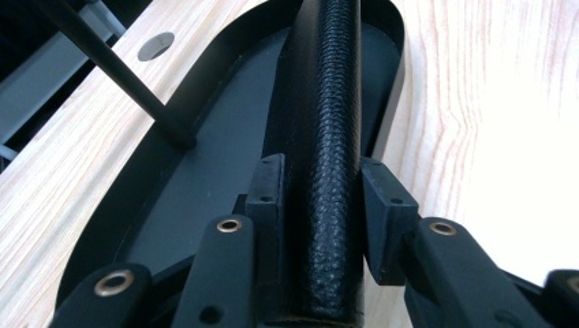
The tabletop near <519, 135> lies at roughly 16 cm from the camera.
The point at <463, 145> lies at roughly 16 cm from the camera.
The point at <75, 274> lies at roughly 17 cm from the camera.
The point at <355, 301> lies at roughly 8 cm from the camera.
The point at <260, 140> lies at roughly 21 cm from the camera.
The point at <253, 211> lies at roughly 8 cm from the camera.
